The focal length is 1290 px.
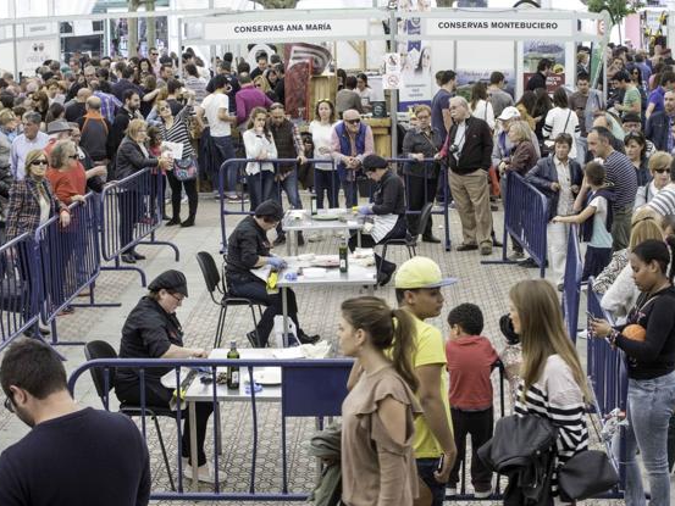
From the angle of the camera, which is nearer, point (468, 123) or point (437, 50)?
point (468, 123)

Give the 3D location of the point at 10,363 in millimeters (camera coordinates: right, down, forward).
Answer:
(-1245, 423, 4881)

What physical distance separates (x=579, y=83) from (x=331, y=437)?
15848mm

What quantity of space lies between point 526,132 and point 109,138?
6237 millimetres

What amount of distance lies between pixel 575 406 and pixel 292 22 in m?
12.9

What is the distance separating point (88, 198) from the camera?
13.1 meters

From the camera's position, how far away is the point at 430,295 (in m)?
6.58

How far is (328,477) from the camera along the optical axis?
5887 mm

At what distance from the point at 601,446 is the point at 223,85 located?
38.0 feet

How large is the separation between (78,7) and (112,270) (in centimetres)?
2390

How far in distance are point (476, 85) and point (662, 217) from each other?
8.84m

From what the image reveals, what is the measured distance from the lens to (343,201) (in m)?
18.9

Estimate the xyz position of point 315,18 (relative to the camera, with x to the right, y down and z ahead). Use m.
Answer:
(-0.31, -3.31, 18.15)

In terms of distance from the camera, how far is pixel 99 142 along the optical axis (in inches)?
684

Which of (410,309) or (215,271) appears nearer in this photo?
(410,309)

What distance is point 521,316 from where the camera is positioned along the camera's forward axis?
6.01m

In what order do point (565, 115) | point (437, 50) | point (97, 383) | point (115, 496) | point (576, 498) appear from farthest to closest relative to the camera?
point (437, 50) > point (565, 115) > point (97, 383) > point (576, 498) > point (115, 496)

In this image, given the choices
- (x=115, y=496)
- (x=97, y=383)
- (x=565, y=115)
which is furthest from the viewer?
(x=565, y=115)

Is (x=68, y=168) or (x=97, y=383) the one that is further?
(x=68, y=168)

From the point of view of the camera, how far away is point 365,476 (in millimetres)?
5533

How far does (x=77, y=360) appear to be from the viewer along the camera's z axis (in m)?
11.7

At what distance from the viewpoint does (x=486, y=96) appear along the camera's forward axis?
1827cm

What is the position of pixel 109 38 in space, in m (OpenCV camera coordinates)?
(-7.70, -7.25, 43.29)
